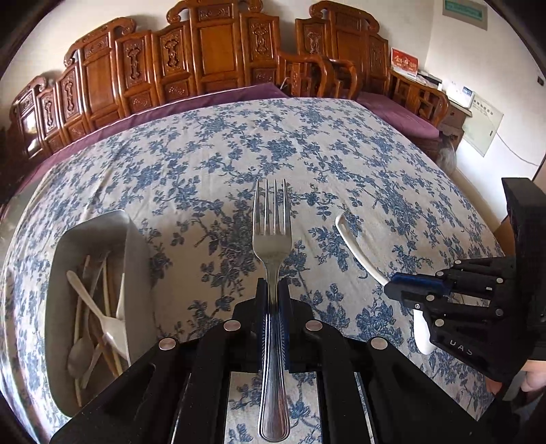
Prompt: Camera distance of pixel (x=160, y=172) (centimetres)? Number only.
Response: 30.1

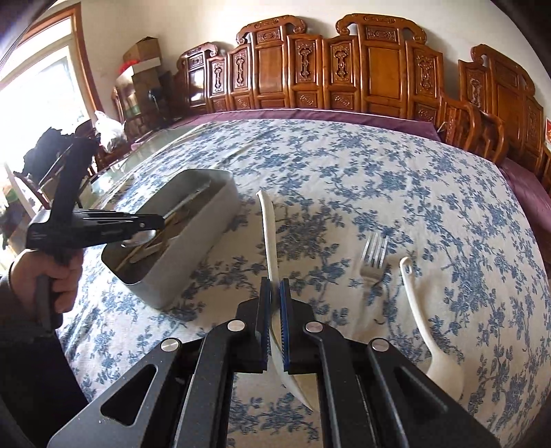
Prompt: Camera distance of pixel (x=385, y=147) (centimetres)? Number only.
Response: 40.5

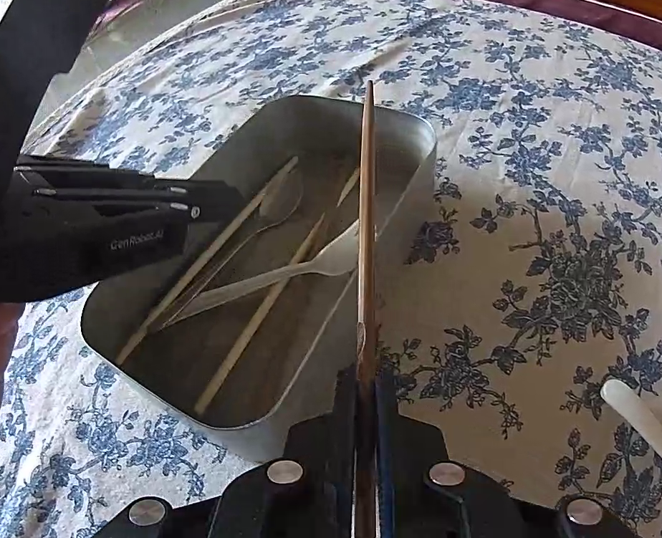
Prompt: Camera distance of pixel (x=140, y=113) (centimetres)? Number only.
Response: 42.4

